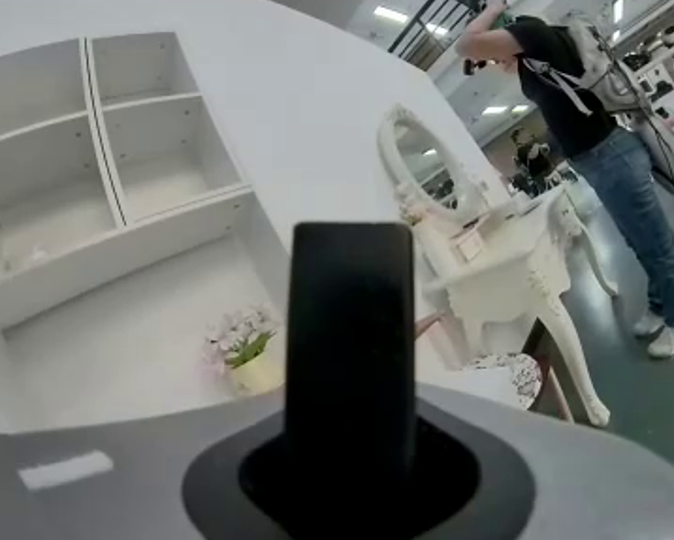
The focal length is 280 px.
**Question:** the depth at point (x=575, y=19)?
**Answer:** 500 mm

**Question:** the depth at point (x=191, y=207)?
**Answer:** 556 mm

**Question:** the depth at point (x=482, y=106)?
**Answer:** 4146 mm

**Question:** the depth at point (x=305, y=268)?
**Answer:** 68 mm

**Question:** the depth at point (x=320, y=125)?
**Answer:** 1124 mm

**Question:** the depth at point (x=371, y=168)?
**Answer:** 1185 mm

